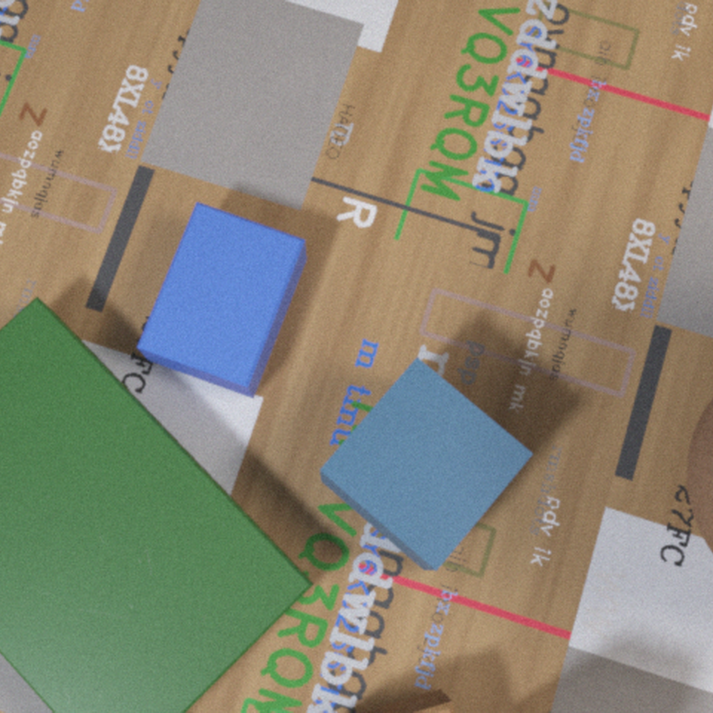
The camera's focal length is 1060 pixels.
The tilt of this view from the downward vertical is 11 degrees.
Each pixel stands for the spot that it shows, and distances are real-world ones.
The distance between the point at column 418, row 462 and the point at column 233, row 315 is 7 centimeters.
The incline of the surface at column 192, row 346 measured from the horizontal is 0 degrees.
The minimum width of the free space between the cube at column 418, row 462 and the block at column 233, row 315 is 3 centimeters.
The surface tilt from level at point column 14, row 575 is 0 degrees.
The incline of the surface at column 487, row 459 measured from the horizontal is 0 degrees.
